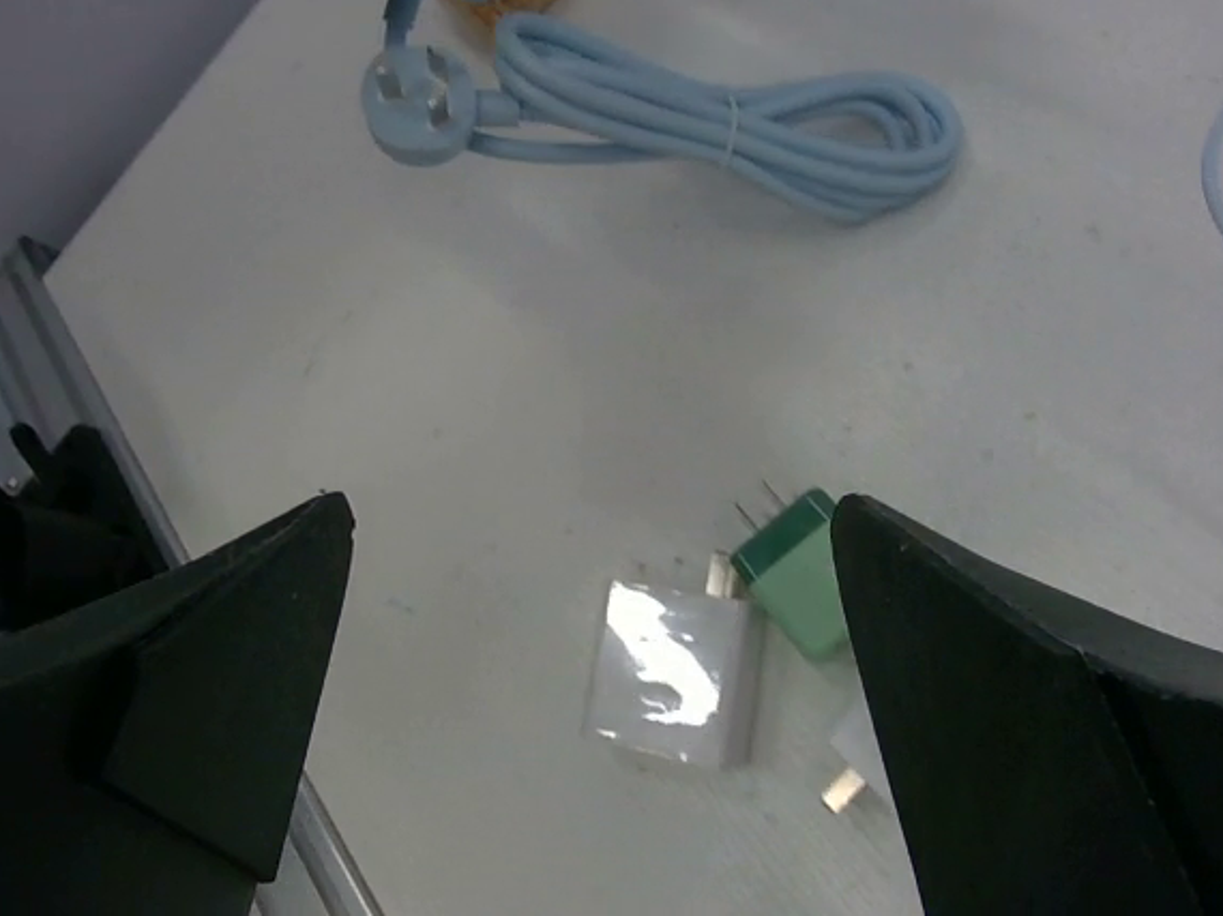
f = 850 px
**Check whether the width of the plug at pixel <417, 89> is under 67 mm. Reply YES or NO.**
YES

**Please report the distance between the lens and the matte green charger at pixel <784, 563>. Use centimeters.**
28.0 cm

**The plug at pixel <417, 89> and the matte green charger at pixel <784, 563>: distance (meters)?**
0.196 m

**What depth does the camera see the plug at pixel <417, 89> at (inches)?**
10.7 in

